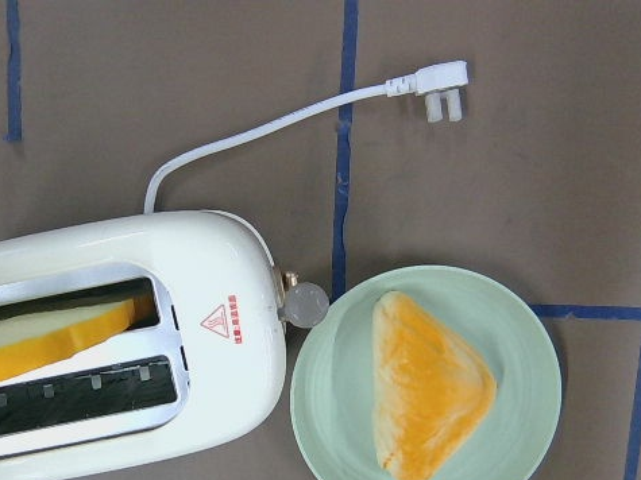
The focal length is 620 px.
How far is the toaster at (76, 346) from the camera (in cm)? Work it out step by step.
Actual span ~ 12.7 cm
Endpoints: (53, 231), (101, 471)
Apparent span = sqrt((101 - 53)**2 + (471 - 231)**2) = 245 px
Depth = focal length * actual span / apparent span = 620 * 12.7 / 245 = 32.1 cm
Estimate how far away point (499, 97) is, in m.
0.448
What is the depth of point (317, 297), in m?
0.329
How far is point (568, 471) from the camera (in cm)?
48.8
